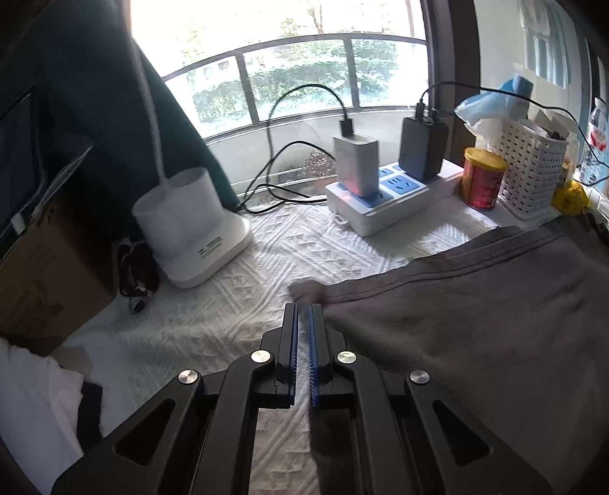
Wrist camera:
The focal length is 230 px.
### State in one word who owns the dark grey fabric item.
Unknown

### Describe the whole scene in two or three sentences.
A black two-fingered gripper reaches over a surface covered with a white textured cloth, where a dark grey fabric item lies on the right. Behind it are a white power strip with chargers plugged in, a red container with a yellow lid, a white perforated basket and a white device with a rounded body. A window with a curved railing and greenery outside lets in bright light, and a cardboard box sits on the left.

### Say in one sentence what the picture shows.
The picture shows a black gripper in front of a dark grey piece of fabric on a white textured cloth, with a power strip and other household items near a bright window.

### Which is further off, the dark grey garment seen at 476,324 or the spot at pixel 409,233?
spot at pixel 409,233

